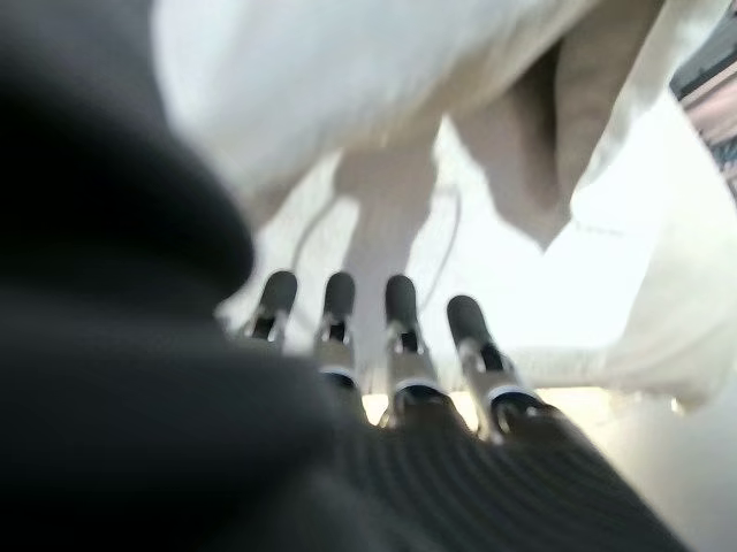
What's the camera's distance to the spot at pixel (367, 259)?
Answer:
26.9 centimeters
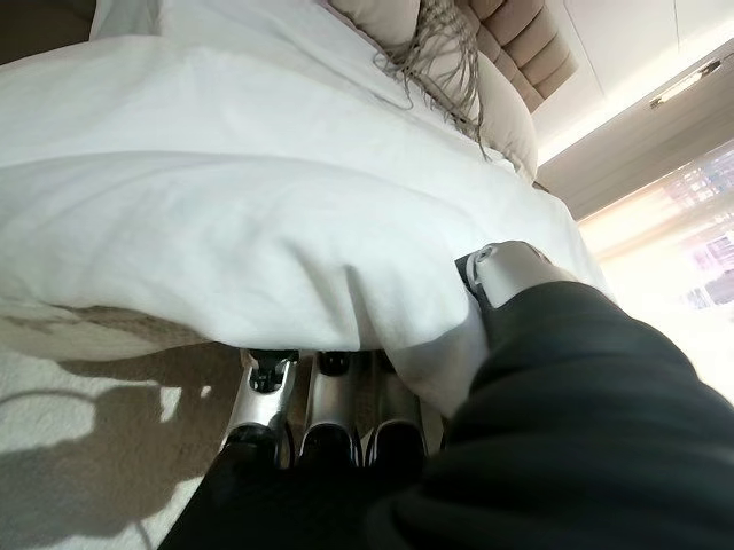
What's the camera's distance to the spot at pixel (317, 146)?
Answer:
38.9 centimeters
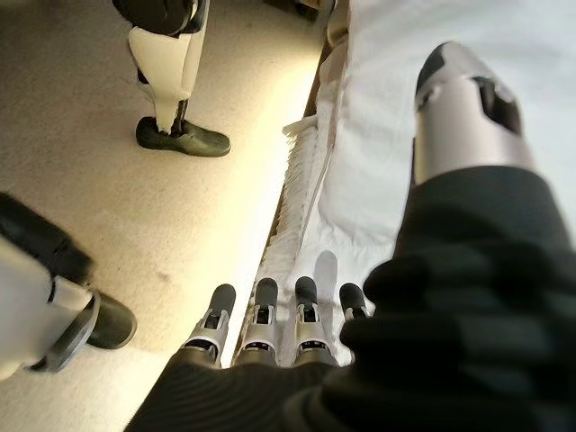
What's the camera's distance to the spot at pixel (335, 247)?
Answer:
20.2 centimeters
